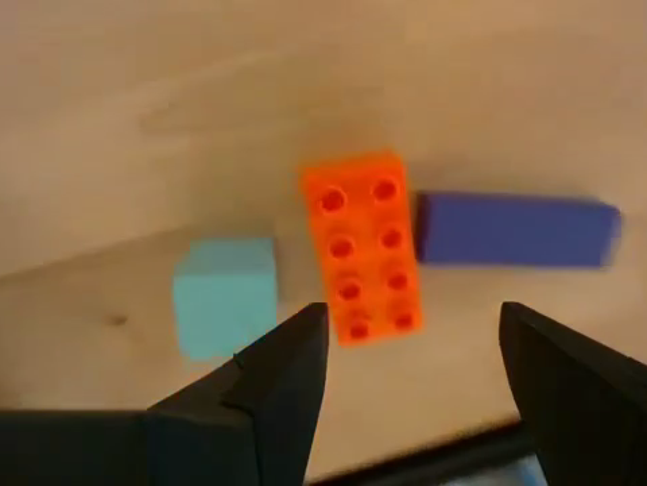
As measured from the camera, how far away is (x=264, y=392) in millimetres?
65

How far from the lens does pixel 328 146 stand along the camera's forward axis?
0.595 ft

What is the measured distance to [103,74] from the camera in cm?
15.8

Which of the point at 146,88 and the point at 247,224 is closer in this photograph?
the point at 146,88

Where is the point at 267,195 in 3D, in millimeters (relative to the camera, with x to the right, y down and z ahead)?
(-23, -20, 188)

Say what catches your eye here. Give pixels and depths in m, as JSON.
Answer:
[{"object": "orange brick", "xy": [360, 246], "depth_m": 0.162}, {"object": "bench", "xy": [337, 81], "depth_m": 0.170}, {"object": "green cube", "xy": [224, 293], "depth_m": 0.159}]

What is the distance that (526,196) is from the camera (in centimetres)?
20.7

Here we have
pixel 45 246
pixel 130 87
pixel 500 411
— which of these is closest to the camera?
pixel 130 87

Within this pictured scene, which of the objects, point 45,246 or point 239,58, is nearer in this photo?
point 239,58

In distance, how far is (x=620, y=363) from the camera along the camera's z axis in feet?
0.21

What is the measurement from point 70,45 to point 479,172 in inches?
6.51

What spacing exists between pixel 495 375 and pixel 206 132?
0.22m

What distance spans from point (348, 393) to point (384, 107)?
0.16 m

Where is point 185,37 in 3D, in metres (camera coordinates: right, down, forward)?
(-0.047, -0.071, 0.156)

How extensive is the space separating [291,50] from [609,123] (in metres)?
0.15

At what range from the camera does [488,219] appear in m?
0.18

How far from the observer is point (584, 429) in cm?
6.0

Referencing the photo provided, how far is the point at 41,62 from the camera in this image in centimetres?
15.4
